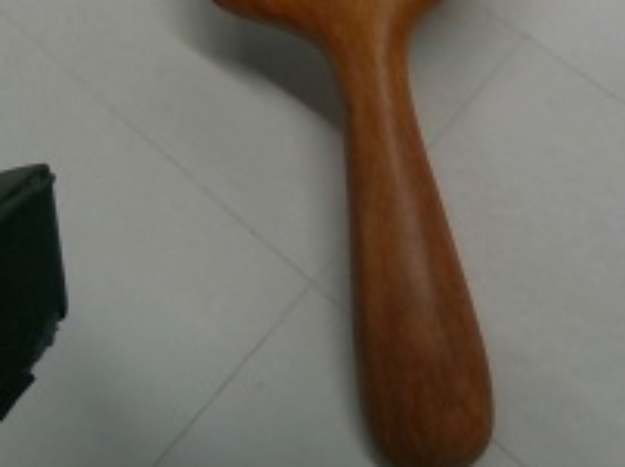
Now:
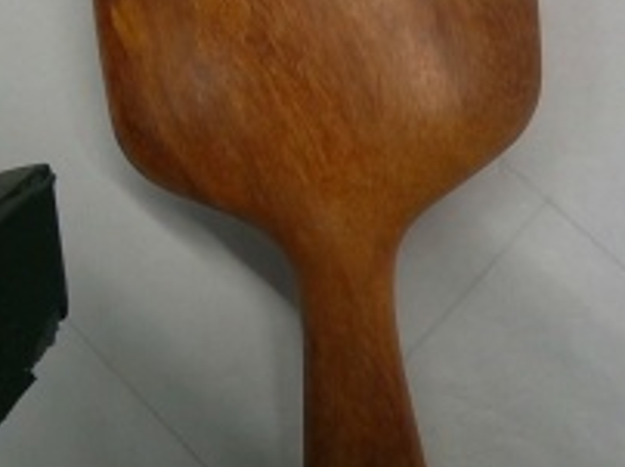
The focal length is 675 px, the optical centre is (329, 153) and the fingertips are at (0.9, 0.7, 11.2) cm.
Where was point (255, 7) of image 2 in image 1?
out of view
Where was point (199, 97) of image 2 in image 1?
out of view
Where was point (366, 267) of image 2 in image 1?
[385, 45]
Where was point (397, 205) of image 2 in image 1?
[405, 1]
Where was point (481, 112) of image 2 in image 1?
out of view
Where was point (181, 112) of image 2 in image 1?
out of view
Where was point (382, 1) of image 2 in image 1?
out of view
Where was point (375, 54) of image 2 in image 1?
out of view
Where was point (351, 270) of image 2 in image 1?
[374, 47]
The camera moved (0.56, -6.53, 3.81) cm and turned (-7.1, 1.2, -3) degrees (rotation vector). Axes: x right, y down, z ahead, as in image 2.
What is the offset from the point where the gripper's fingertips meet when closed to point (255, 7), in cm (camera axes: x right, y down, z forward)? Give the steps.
Match in image 1: out of view, so can't triangulate
Depth by eye: about 11.8 cm
Right of the camera = (x - centre x) * depth / focal length = (255 - 329) * 11.8 / 675 = -1.3 cm
Down from the camera = (y - centre y) * depth / focal length = (7 - 153) * 11.8 / 675 = -2.6 cm
Offset = (right, down, depth) - fingertips = (-1.3, -2.6, 11.8) - (0.9, 0.7, 11.2) = (-2.2, -3.3, 0.6) cm
Between the fingers? no
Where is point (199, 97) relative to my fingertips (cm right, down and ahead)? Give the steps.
Match in image 1: out of view, so can't triangulate
Depth by eye: about 12.0 cm
Right of the camera = (x - centre x) * depth / focal length = (199 - 329) * 12.0 / 675 = -2.3 cm
Down from the camera = (y - centre y) * depth / focal length = (97 - 153) * 12.0 / 675 = -1.0 cm
Offset = (right, down, depth) - fingertips = (-2.3, -1.0, 12.0) - (0.9, 0.7, 11.2) = (-3.2, -1.7, 0.8) cm
Between the fingers? maybe
